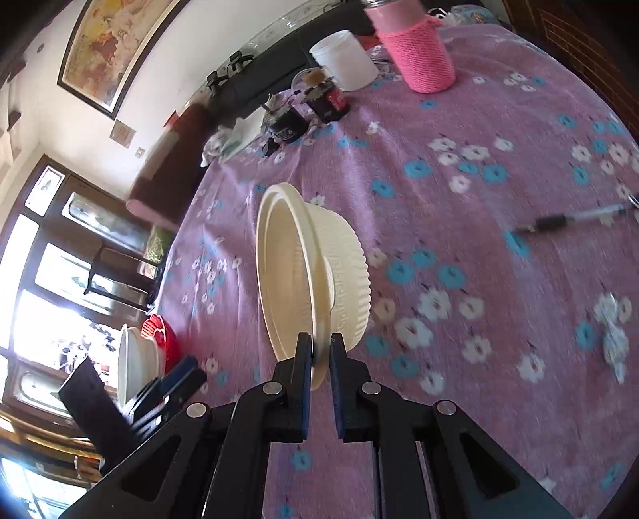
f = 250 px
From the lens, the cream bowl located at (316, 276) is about 119 mm away.
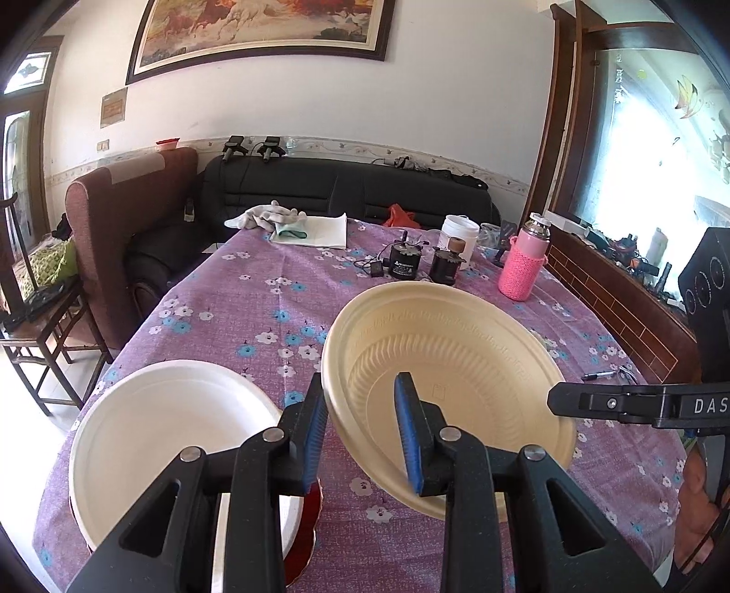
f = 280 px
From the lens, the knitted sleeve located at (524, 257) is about 494 mm away.
